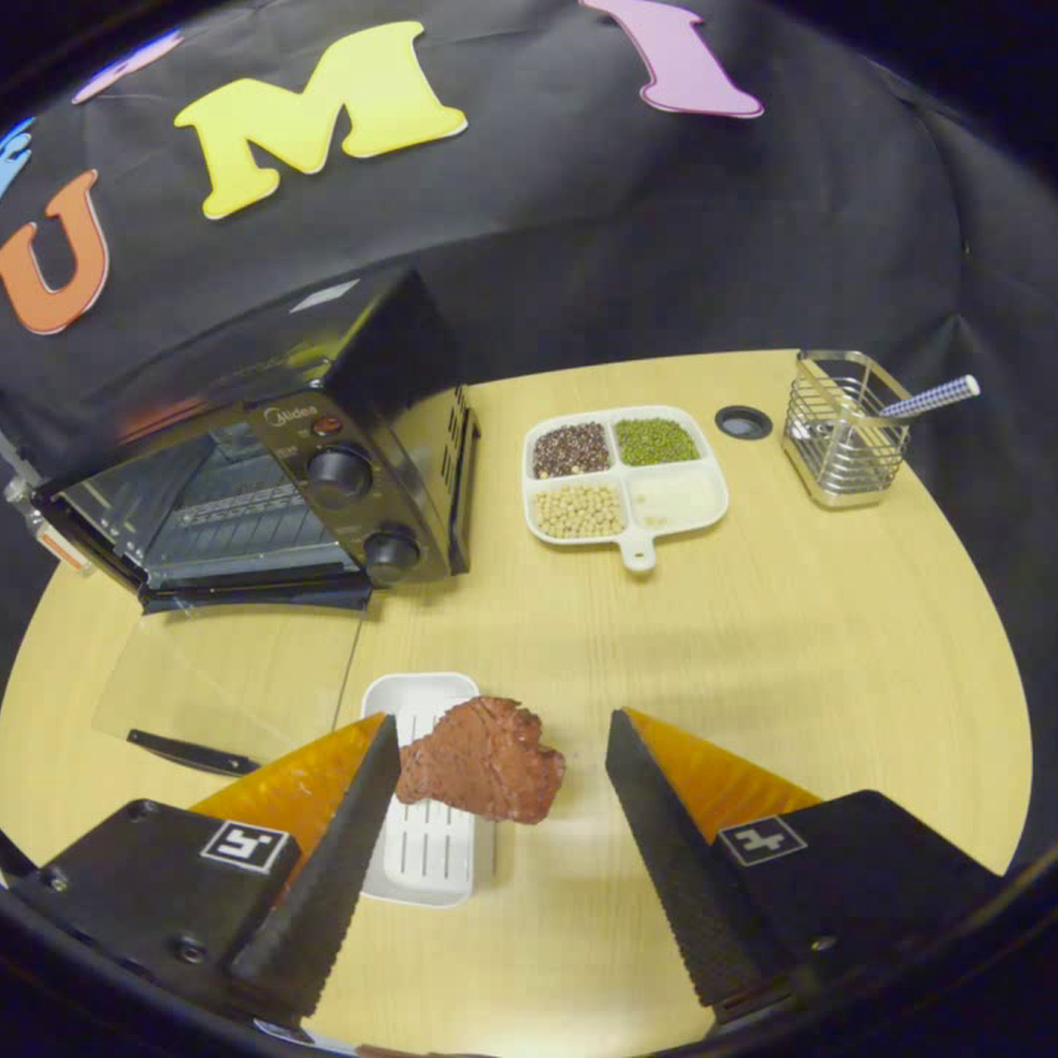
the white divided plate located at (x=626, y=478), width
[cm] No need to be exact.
around 16cm
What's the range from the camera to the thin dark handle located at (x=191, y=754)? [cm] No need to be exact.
around 24cm
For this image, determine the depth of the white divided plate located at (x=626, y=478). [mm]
around 358mm
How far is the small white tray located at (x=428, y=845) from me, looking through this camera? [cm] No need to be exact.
around 20cm
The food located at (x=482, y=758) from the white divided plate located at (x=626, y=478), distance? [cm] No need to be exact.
around 26cm
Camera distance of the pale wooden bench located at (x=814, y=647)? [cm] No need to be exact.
around 25cm
